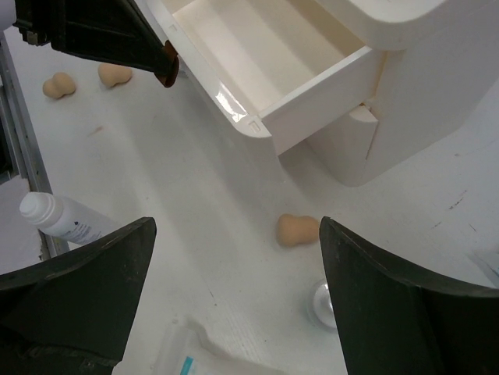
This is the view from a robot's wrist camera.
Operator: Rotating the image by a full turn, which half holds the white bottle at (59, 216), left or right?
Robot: left
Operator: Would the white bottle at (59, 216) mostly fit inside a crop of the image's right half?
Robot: no
